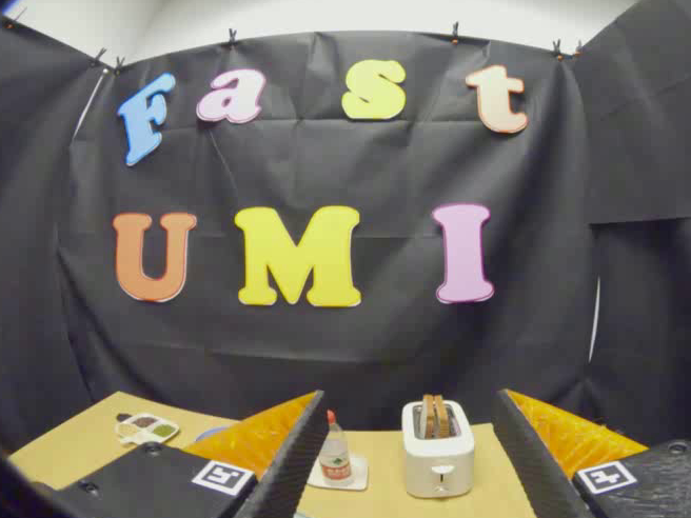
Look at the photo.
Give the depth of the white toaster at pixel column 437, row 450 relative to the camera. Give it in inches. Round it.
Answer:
18
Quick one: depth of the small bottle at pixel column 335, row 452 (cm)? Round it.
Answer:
52
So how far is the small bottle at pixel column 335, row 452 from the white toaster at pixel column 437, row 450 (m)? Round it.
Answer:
0.18
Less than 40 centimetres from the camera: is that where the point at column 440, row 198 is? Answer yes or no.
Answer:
No
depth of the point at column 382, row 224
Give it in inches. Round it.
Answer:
36
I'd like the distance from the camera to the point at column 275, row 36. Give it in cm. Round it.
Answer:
98
